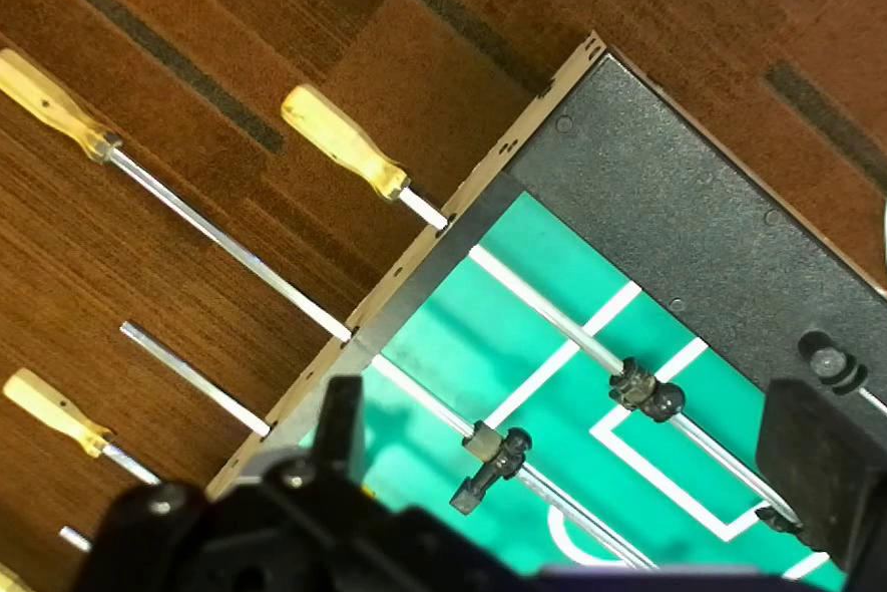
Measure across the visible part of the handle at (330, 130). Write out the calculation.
Physical size ≈ 12.3 cm
Edge pixels: (288, 94), (401, 190)
Size in the image = √((401 - 288)² + (190 - 94)²) = 148 px
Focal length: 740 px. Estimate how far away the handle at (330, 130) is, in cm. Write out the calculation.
Depth = focal length · physical size / size in the image = 740 · 12.3 / 148 = 61.5 cm
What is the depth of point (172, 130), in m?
1.548
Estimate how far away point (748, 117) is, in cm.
133.9
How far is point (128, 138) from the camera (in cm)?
157.3
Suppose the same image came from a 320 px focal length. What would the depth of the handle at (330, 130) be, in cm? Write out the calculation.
Depth = focal length · physical size / size in the image = 320 · 12.3 / 148 = 26.6 cm
